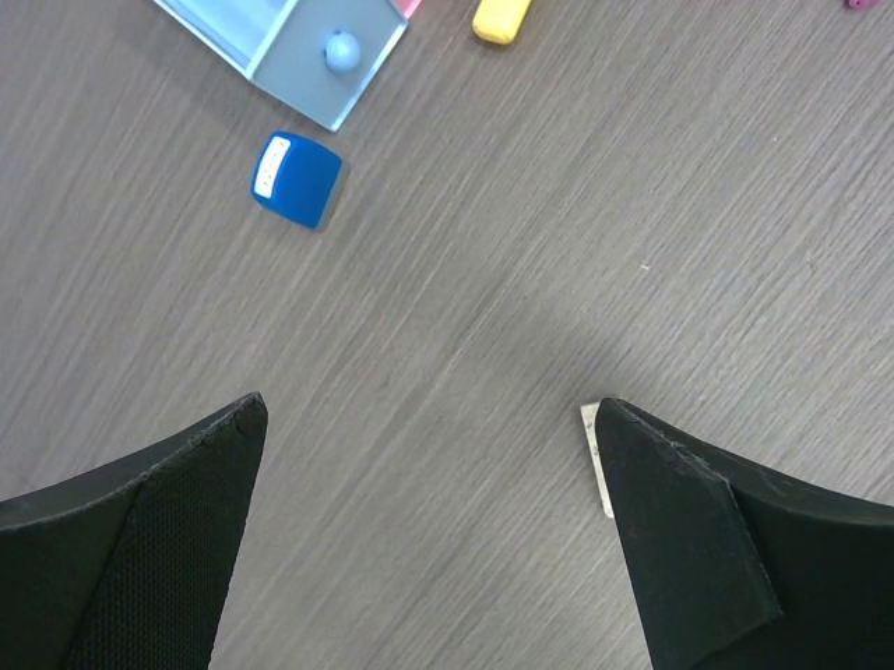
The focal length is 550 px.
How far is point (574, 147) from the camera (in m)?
0.275
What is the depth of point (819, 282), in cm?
24.2
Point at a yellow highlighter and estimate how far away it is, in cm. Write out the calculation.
Location: (497, 20)
Opposite edges: (472, 22), (521, 22)
Size in pixels = 521 - 472 = 49 px
Actual size: about 2.5 cm
Distance from the camera = focal length * actual size / size in pixels = 550 * 2.5 / 49 = 28.1 cm
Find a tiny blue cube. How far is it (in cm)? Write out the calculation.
Location: (296, 180)
Opposite edges: (279, 214), (315, 143)
Size in pixels = sqrt((315 - 279)^2 + (214 - 143)^2) = 80 px
Actual size: about 4.0 cm
Distance from the camera = focal length * actual size / size in pixels = 550 * 4.0 / 80 = 27.5 cm
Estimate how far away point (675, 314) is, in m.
0.259
